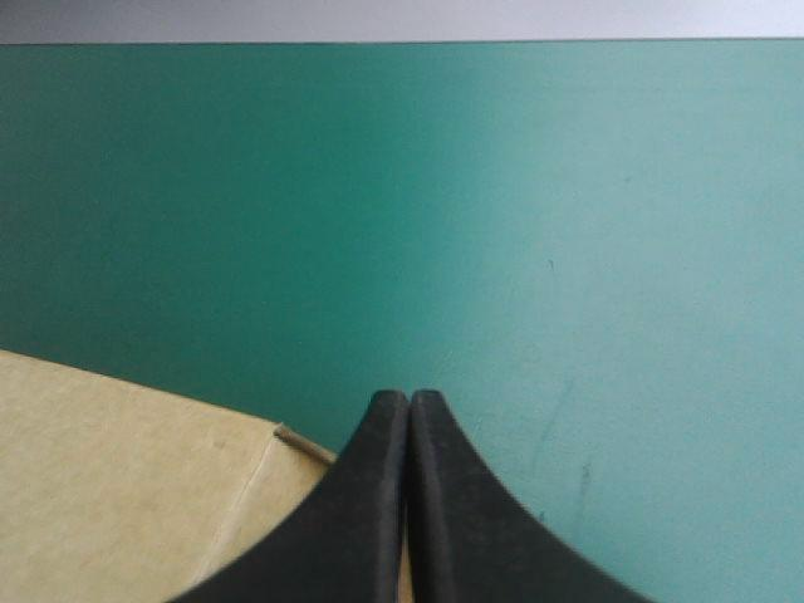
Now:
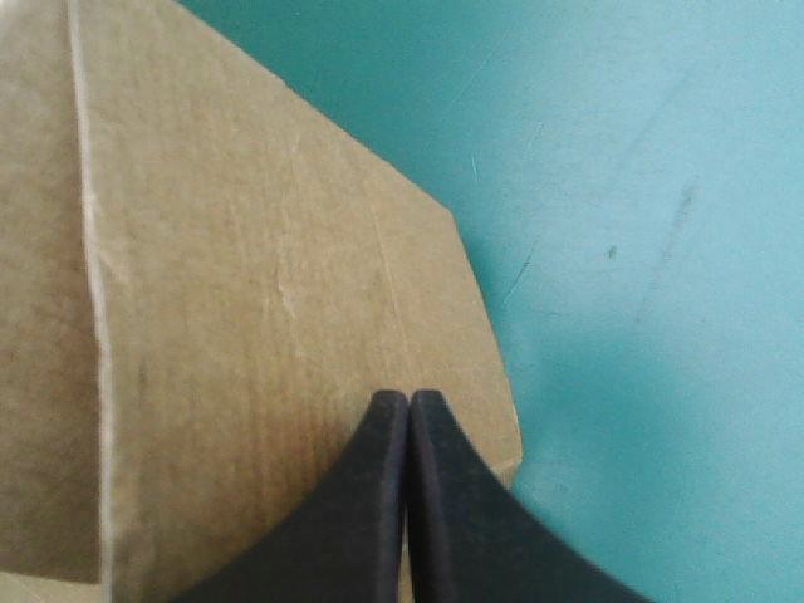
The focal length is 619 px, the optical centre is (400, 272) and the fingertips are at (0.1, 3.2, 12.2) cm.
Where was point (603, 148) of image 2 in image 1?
[523, 437]
